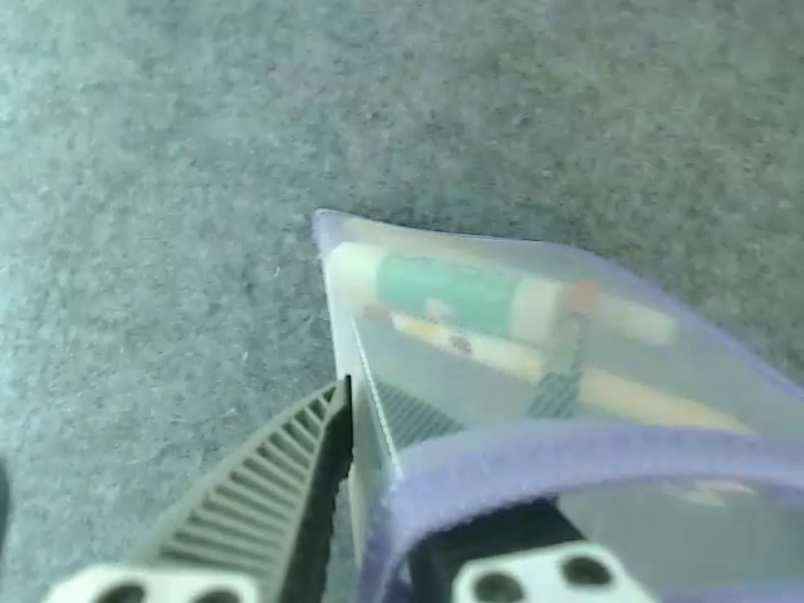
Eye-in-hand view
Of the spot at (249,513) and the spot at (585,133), the spot at (585,133) is lower.
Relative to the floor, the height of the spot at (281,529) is 19 cm.
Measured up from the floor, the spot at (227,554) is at 19 cm.
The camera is 28 cm above the floor.
